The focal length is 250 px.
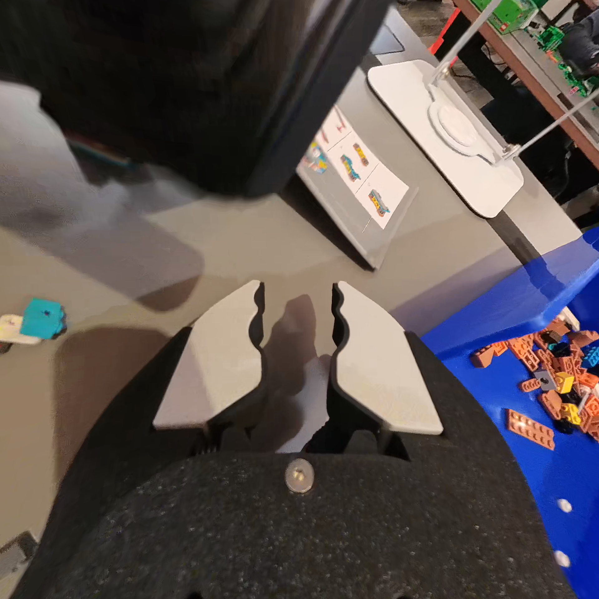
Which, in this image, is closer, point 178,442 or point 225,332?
point 178,442

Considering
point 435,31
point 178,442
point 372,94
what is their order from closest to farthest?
point 178,442 → point 372,94 → point 435,31

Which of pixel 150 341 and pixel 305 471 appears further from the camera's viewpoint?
pixel 150 341

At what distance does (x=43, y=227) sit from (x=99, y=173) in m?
0.044

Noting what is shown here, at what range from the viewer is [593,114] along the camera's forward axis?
1.139 meters

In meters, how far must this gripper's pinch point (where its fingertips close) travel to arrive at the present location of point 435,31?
4.192

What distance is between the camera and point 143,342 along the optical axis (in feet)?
0.429

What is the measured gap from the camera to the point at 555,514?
18.9 cm

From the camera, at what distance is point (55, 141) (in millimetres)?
147

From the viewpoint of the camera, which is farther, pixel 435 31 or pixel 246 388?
pixel 435 31

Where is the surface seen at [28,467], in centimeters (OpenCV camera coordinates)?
(-11.0, 6.8, 10.2)

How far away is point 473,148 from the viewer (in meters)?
0.316

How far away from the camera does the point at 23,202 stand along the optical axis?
131 mm

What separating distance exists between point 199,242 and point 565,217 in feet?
1.666

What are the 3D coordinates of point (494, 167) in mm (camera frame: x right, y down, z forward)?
(256, -174, 330)

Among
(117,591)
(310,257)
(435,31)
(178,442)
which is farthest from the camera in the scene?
(435,31)

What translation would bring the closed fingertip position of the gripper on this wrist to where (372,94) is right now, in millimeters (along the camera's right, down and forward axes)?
(84, -226, 143)

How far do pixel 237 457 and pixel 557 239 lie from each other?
47.5 cm

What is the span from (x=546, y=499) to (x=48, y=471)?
313 mm

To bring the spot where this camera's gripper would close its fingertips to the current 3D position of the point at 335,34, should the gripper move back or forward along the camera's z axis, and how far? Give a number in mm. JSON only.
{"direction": "back", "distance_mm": 105}

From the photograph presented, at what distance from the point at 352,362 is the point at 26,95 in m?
0.238

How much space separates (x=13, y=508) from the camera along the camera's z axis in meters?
0.097

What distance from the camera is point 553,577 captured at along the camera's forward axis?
0.138 feet

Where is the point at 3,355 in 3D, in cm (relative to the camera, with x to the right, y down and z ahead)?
(-13.0, 2.5, 11.0)

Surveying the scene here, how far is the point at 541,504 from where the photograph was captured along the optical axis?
0.187 m

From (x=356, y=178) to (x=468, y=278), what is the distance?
14.4 cm

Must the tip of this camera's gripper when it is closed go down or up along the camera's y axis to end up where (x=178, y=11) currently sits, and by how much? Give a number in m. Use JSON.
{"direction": "up", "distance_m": 0.035}
